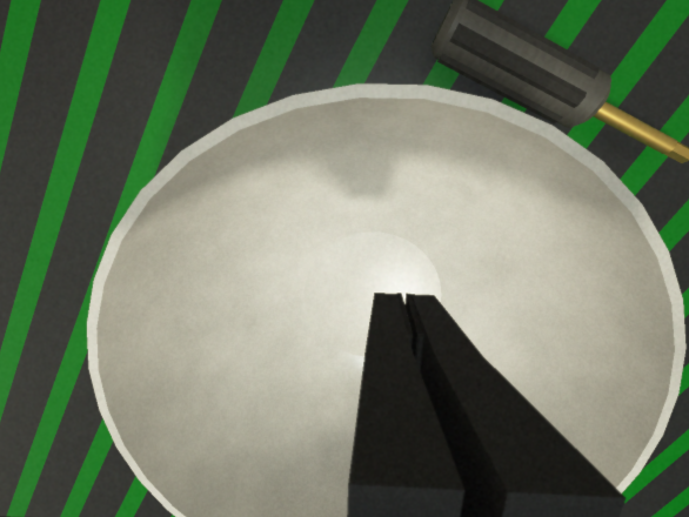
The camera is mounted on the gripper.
Distance from the screwdriver near (535, 73) to the bowl near (301, 263)? No need to be exact.
Roughly 5 in.
Which is closer to the camera if you compare the screwdriver near (535, 73) and the bowl near (301, 263)?
The screwdriver is closest.
Please tell me the depth of the surface at (375, 152) as seen from the camera. No need to be exact.
It's about 5 in away.
Between the surface at (635, 167) and the surface at (544, 220), which is at greater depth?
The surface at (635, 167), I'd say.
